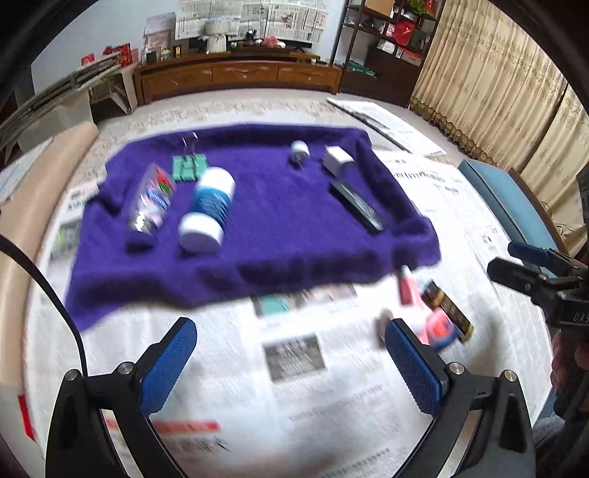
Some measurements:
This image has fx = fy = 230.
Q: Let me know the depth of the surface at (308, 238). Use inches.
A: About 8.1 inches
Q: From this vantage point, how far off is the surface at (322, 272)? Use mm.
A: About 169 millimetres
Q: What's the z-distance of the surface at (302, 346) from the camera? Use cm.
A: About 15.6 centimetres
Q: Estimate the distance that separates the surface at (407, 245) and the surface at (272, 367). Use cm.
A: About 14.9 centimetres
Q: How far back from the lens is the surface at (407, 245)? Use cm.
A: About 18.0 centimetres
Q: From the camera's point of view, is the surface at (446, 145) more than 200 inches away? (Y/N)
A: N
